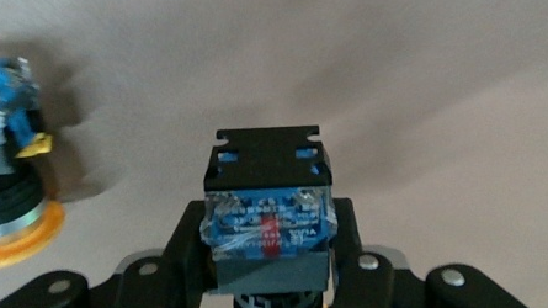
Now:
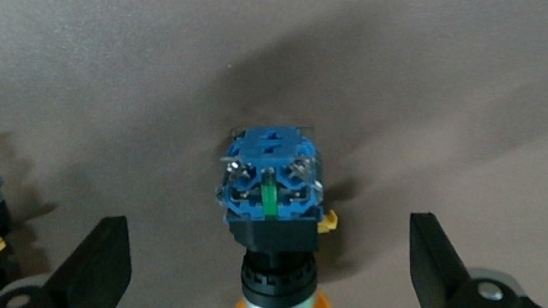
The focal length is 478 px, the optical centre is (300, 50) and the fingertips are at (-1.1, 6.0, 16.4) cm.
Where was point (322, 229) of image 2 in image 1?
[28, 153]
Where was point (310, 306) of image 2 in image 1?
[34, 219]
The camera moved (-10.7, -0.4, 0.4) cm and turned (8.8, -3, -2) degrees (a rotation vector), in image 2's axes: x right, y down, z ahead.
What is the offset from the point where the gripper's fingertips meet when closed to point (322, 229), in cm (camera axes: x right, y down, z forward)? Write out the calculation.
Match in image 1: (28, 153)
Lens distortion: small
Corrected for the turn = (28, 153) rotated by (-8.8, 3, 2) degrees = (44, 219)
Disparity in x = 44 - 322 = -278 px
Pixels from centre = 44 - 300 = -256 px
Depth = (focal length * move right - pixels from centre * move ahead) / disparity = (478 * (-10.7) - (-256) * 0.4) / (-278) = (-5114.6 - (-102.4)) / (-278) = -5012.2 / (-278) = 18.0 cm
Right of the camera = (x - centre x) * depth / focal length = (322 - 300) * 18.0 / 478 = 0.8 cm
Down from the camera = (y - centre y) * depth / focal length = (229 - 50) * 18.0 / 478 = 6.7 cm
Offset = (right, down, depth) - fingertips = (0.8, 6.7, 18.0) - (-1.1, 6.0, 16.4) = (1.9, 0.7, 1.6) cm
If I closed now, would that point be between the fingertips? maybe
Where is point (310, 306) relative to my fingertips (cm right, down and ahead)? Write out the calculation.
Match in image 1: (34, 219)
Lens distortion: small
Corrected for the turn = (34, 219) rotated by (-8.8, 3, 2) degrees = (42, 291)
Disparity in x = 42 - 310 = -268 px
Pixels from centre = 42 - 300 = -258 px
Depth = (focal length * move right - pixels from centre * move ahead) / disparity = (478 * (-10.7) - (-258) * 0.4) / (-268) = (-5114.6 - (-103.2)) / (-268) = -5011.4 / (-268) = 18.7 cm
Right of the camera = (x - centre x) * depth / focal length = (310 - 300) * 18.7 / 478 = 0.4 cm
Down from the camera = (y - centre y) * depth / focal length = (306 - 50) * 18.7 / 478 = 10.0 cm
Offset = (right, down, depth) - fingertips = (0.4, 10.0, 18.7) - (-1.1, 6.0, 16.4) = (1.5, 4.0, 2.3) cm
If I closed now, would that point be between the fingertips? no
